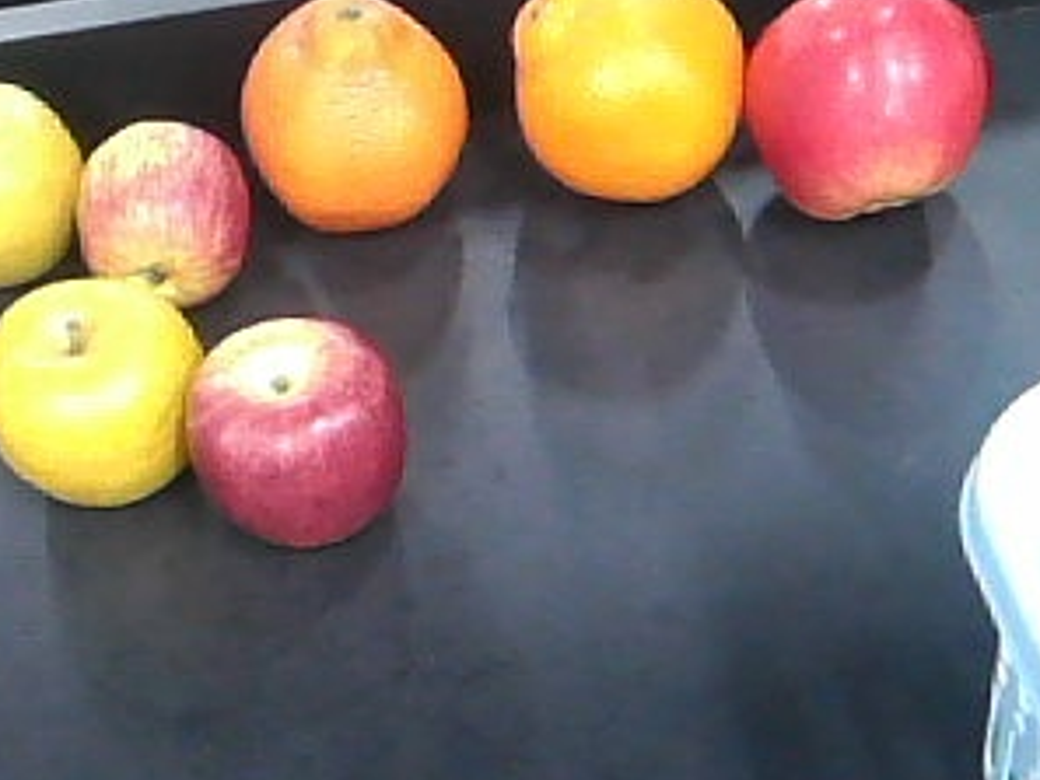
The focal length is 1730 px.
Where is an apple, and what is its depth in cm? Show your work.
Position in the image: (873, 71)
Edge pixels: (753, 131), (989, 53)
Size in pixels = sqrt((989 - 753)^2 + (131 - 53)^2) = 249 px
Physical size ≈ 9.3 cm
Depth = focal length * physical size / size in pixels = 1730 * 9.3 / 249 = 64.6 cm
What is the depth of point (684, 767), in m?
0.565
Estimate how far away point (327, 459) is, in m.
0.587
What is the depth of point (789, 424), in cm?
65.5
